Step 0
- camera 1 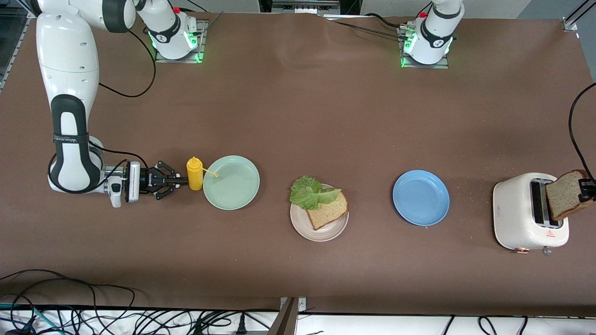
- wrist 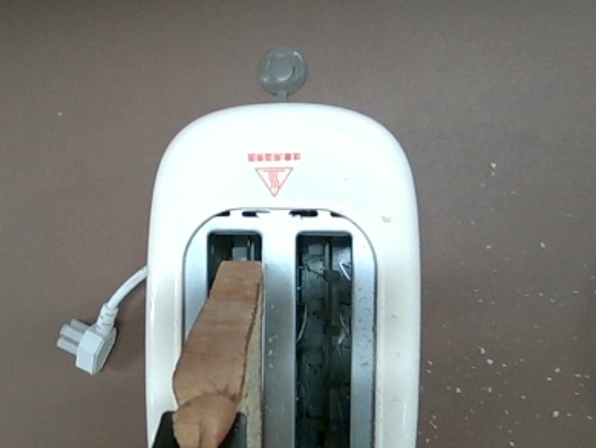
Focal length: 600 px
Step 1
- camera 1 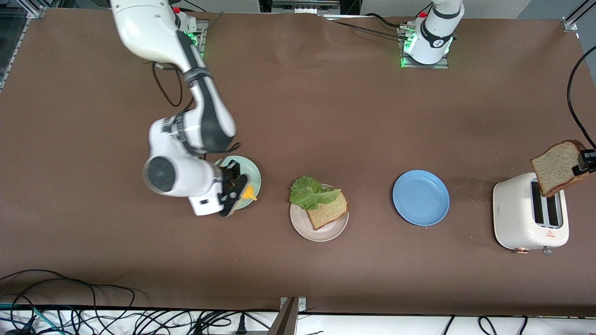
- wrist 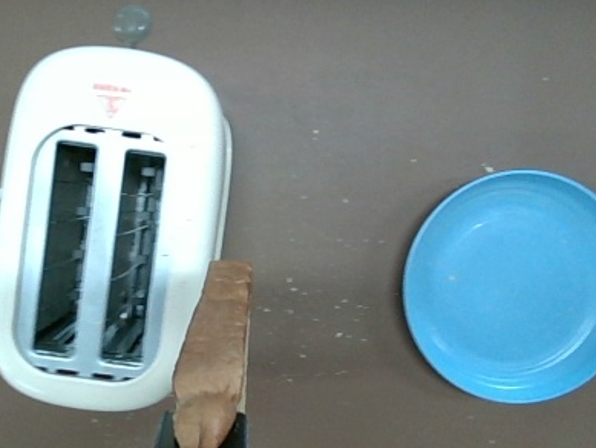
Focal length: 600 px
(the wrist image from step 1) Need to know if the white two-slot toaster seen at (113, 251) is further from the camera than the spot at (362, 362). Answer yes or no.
no
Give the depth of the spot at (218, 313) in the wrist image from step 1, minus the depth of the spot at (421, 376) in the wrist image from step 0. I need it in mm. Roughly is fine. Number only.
-238
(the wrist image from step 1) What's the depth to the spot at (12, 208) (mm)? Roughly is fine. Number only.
336
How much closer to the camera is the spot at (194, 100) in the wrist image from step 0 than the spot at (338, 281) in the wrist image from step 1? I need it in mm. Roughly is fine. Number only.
92
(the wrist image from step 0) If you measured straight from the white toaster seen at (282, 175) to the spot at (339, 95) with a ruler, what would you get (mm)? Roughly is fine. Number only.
180
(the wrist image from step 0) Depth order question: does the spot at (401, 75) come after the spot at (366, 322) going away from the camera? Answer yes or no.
yes
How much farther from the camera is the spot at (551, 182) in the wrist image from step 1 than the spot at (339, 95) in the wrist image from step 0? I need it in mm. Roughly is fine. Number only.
86
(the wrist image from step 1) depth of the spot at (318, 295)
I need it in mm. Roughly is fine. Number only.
524
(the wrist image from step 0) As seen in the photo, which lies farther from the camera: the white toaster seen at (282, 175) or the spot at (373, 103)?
spot at (373, 103)
